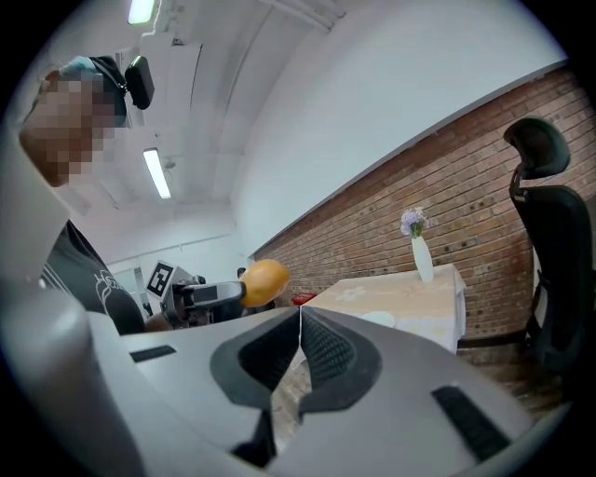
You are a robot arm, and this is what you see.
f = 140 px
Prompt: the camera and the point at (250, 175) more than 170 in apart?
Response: no

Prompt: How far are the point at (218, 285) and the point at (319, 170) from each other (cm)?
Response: Approximately 114.6 cm.

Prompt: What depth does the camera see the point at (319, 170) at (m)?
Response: About 1.096 m.

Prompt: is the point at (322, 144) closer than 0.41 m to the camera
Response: no

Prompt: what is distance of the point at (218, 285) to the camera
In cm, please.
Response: About 17.6 cm.

